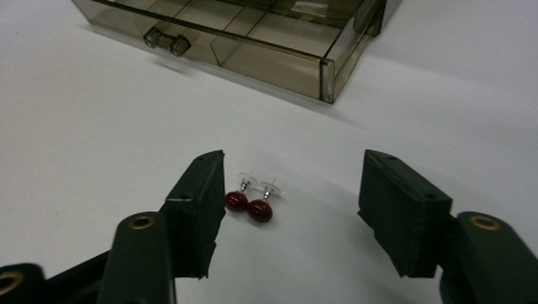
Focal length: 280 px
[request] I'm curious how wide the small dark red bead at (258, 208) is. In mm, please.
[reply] 10 millimetres
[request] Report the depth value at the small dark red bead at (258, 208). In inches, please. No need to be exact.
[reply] 5 inches
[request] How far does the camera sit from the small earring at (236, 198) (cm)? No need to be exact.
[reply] 12 centimetres
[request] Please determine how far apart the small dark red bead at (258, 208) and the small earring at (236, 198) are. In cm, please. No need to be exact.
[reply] 1 centimetre
